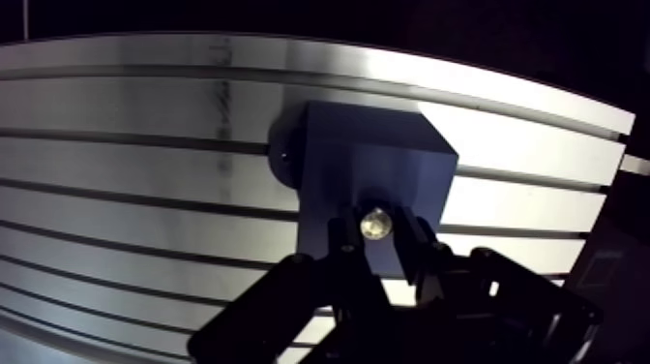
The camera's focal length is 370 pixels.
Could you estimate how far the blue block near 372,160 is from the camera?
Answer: 17.3 cm
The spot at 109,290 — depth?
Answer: 31.3 cm
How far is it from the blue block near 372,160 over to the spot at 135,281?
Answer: 25.1 cm
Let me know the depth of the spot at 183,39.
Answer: 21.0 cm
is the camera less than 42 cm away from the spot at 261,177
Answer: Yep
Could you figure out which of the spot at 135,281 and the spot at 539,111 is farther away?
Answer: The spot at 135,281
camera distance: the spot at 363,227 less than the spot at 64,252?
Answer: Yep
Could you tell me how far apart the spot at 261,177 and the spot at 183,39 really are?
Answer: 10.7 cm
